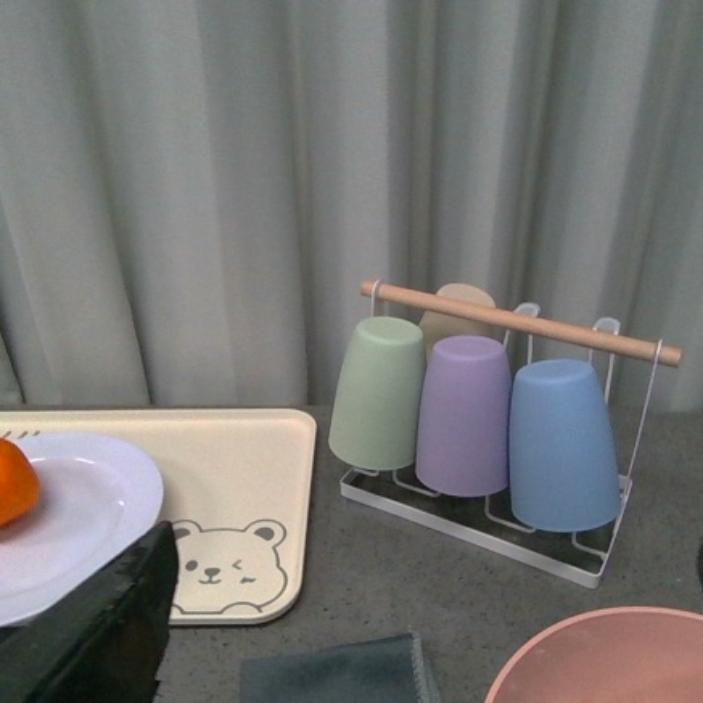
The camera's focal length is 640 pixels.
To point right at the pink bowl at pixel [597, 684], the image-frame shift for the gripper is down.
The remaining forward travel before the fingers are even with the pink bowl at pixel [597, 684] is 14.8 cm.
I need to move sideways to line up with the pink bowl at pixel [597, 684], and the move is 11.5 cm right.
